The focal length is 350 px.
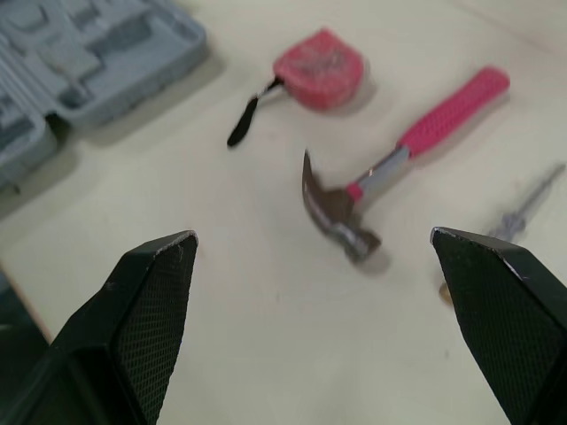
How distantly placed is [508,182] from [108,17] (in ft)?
1.062

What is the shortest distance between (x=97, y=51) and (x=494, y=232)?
1.010 feet

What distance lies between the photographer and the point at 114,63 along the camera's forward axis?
0.263m

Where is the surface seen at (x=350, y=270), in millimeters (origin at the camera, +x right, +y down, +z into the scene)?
(36, 32, 196)

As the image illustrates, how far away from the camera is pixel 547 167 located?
0.227 metres

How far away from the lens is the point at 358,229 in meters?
0.194

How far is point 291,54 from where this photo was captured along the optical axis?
0.256 m

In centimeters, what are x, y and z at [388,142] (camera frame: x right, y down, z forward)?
(7.0, -4.8, 23.5)

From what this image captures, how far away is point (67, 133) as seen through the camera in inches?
9.39

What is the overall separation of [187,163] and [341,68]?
5.14 inches

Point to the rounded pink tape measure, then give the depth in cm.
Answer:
[319, 69], 25.4 cm

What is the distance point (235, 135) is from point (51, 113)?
0.424 feet

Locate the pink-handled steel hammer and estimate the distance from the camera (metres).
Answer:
(389,173), 0.220 metres

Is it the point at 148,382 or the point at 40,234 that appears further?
the point at 40,234

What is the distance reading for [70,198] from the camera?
0.710 ft

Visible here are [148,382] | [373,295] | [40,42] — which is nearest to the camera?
[148,382]

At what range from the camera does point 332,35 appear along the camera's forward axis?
261 mm

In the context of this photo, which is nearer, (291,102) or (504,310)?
(504,310)

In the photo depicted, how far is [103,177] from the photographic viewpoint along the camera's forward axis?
22.3cm
